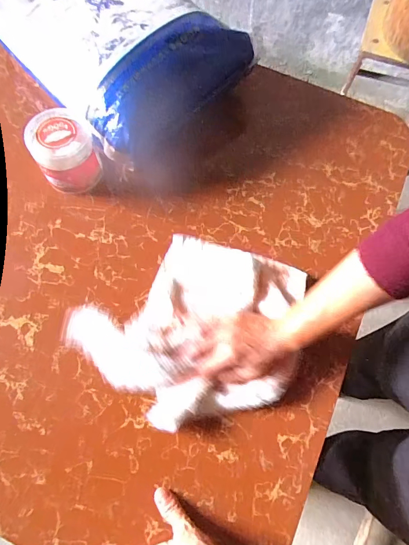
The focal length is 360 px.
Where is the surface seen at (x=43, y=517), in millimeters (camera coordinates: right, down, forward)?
(-183, 278, 403)

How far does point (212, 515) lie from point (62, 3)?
74.5 cm

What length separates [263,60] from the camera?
1.388 meters

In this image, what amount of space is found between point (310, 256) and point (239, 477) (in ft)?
1.012

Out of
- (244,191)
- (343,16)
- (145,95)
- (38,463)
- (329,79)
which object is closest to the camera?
(38,463)

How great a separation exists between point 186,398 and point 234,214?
0.275 meters

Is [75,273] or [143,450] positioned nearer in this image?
[143,450]

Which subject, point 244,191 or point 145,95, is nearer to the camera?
point 145,95

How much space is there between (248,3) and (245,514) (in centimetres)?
146.4

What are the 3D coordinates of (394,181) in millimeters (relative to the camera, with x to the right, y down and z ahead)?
(309, -148, 578)

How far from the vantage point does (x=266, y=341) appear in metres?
0.432

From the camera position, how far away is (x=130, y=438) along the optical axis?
1.425 feet

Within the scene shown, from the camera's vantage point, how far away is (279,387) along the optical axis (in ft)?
1.435

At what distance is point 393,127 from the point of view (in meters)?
0.617

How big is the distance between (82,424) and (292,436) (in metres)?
0.260

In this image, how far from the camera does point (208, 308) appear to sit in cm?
48.2

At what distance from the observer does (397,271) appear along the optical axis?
0.333 metres

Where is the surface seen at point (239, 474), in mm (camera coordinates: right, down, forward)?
(42, 240, 423)

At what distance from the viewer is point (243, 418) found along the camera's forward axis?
44.4 centimetres

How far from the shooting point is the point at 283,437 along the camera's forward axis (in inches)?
17.27

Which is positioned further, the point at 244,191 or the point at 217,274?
the point at 244,191

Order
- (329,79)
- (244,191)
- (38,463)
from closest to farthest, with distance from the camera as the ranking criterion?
(38,463) → (244,191) → (329,79)
